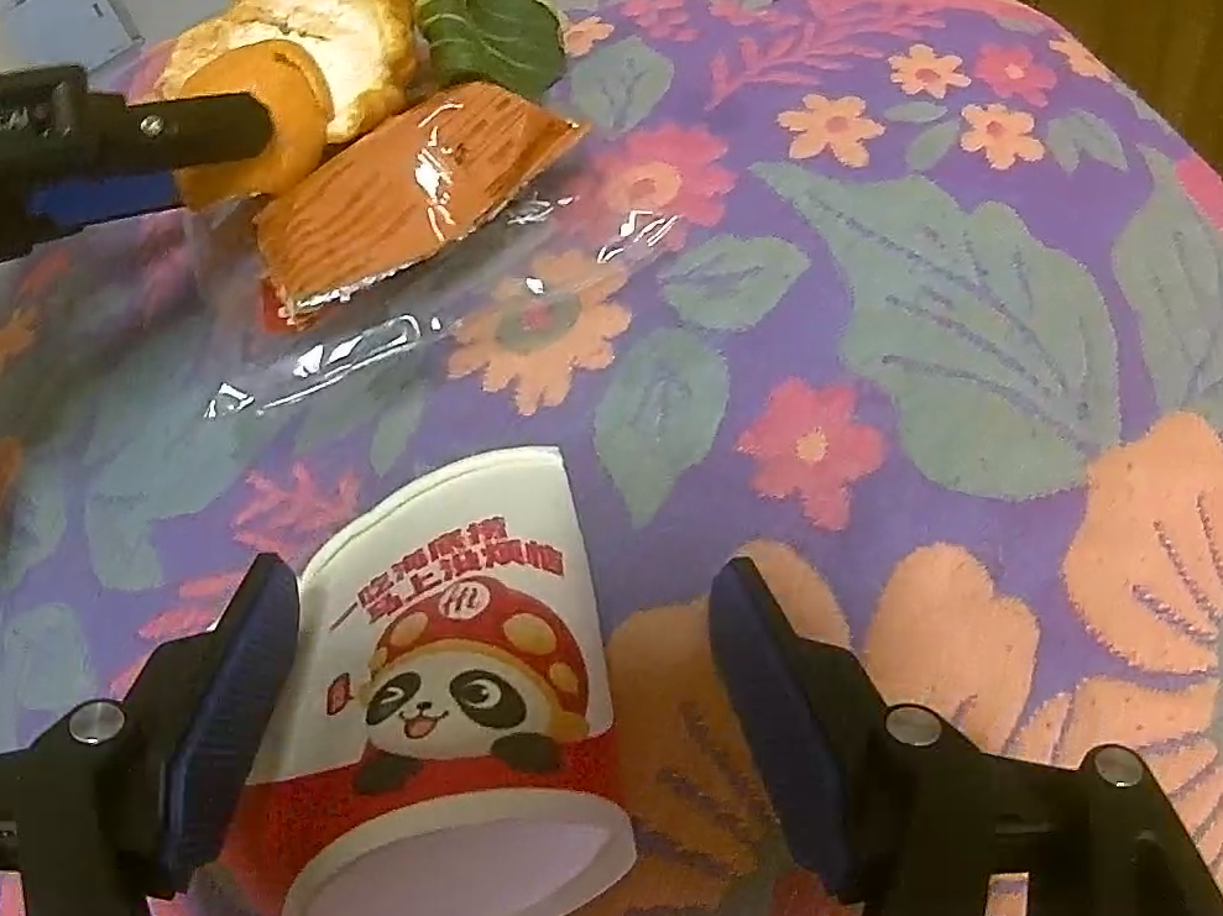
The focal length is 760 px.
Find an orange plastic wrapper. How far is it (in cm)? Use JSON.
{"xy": [434, 173], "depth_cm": 17.6}
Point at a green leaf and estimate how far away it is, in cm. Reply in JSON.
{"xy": [991, 340], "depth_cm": 13.6}
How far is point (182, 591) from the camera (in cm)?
15.8
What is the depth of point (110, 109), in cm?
14.7
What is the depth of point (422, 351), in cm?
17.8
